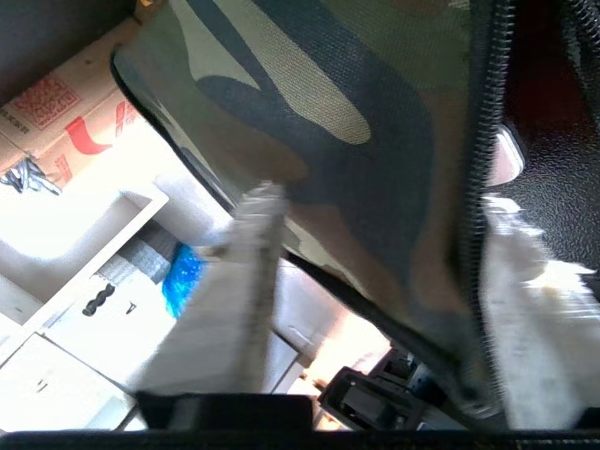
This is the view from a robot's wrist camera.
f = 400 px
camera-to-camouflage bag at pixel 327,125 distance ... 149 mm
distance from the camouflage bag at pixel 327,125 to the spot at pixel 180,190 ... 1179 mm
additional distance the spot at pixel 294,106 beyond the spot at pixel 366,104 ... 30 mm
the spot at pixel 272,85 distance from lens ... 164 mm
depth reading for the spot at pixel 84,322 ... 2108 mm
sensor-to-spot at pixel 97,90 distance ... 558 mm
